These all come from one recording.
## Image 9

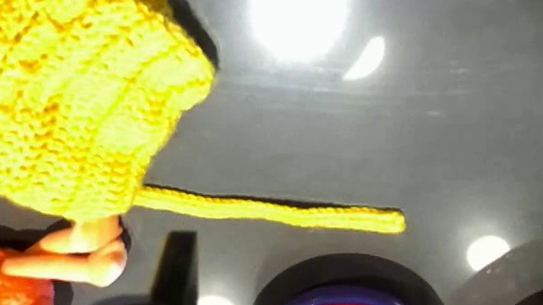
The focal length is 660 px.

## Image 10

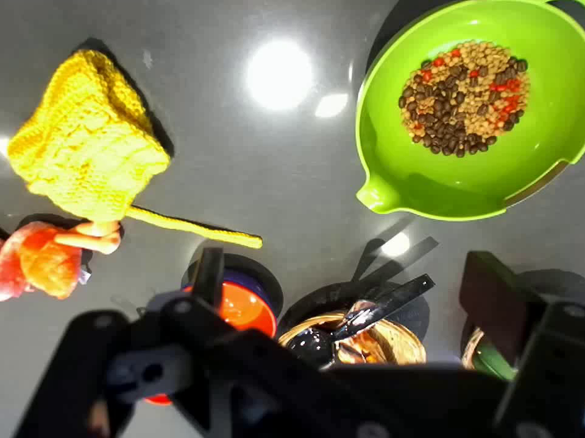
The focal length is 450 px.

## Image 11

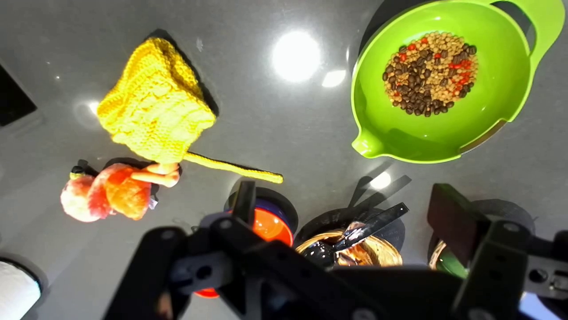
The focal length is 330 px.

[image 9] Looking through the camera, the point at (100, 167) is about 38.8 cm away.
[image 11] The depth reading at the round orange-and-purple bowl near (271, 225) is 60.0 cm.
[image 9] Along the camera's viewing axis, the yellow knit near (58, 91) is 36.5 cm out.
